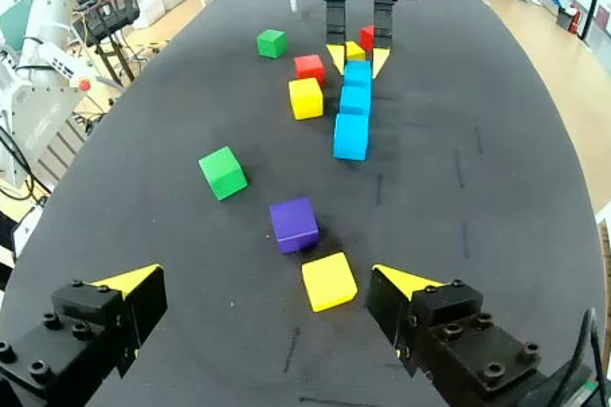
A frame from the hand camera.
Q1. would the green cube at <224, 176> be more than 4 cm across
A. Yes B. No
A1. B

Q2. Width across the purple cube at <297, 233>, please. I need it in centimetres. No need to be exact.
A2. 3 cm

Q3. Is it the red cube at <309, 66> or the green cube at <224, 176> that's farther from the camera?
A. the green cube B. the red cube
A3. B

